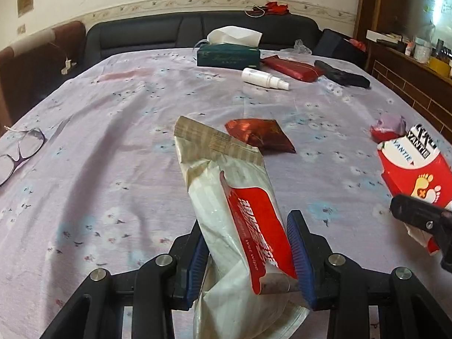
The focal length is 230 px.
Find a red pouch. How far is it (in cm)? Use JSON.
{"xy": [295, 69], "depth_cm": 50.3}
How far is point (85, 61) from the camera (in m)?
1.290
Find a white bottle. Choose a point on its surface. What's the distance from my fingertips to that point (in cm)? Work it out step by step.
Where the fingertips would meet: at (250, 217), depth ≈ 13.1 cm
White bottle: at (265, 78), depth ≈ 41.5 cm
Ahead = object depth − fingertip depth = 41.5 − 13.1 = 28.4 cm
Right of the fingertips ≈ 2.8 cm
Down from the fingertips ≈ -18.6 cm
Distance = √(ahead² + right² + down²) = √(28.4² + 2.8² + (-18.6)²) = 34.1 cm
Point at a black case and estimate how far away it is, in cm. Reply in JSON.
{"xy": [343, 76], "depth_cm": 49.9}
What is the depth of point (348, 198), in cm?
21.2
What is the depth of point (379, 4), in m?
1.008
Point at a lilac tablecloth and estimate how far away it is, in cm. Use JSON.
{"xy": [112, 148], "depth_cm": 23.7}
